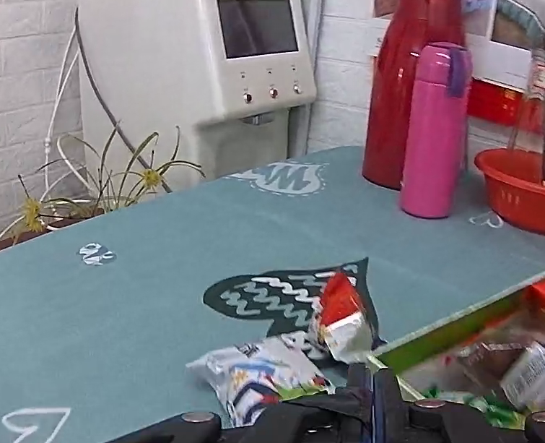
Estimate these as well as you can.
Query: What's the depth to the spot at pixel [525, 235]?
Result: 566 mm
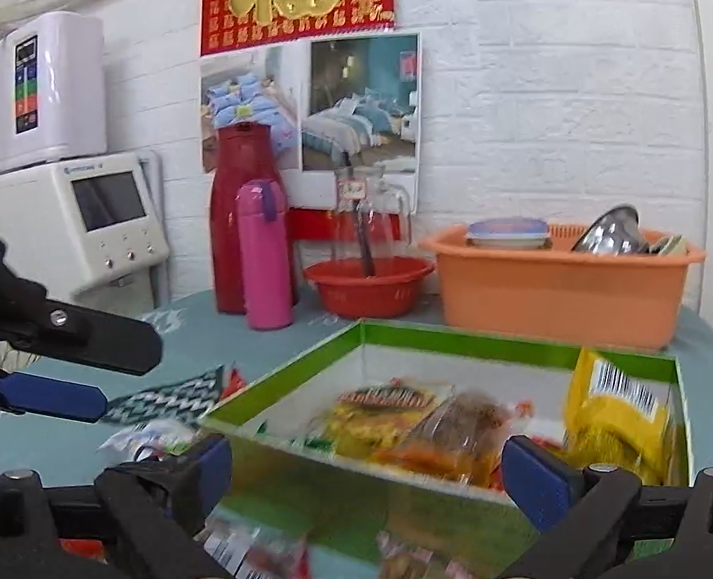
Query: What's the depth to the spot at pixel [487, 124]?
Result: 744 mm
